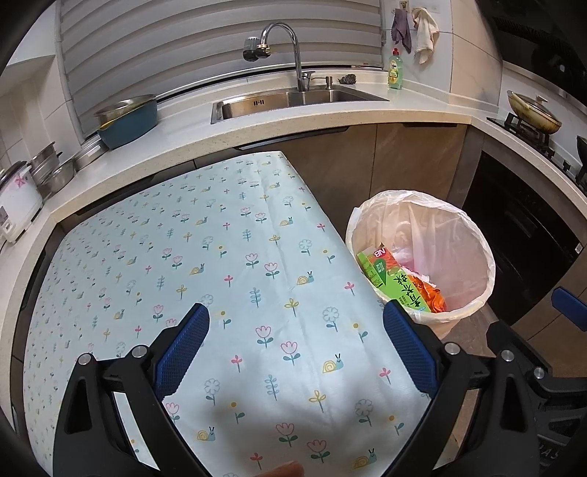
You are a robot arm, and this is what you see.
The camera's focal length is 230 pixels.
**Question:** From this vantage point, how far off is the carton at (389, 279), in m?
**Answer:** 0.328 metres

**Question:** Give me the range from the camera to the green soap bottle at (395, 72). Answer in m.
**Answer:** 0.780 metres

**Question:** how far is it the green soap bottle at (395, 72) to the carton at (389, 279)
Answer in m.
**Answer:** 1.024 metres

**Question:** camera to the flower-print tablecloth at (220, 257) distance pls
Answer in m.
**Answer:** 0.280 metres

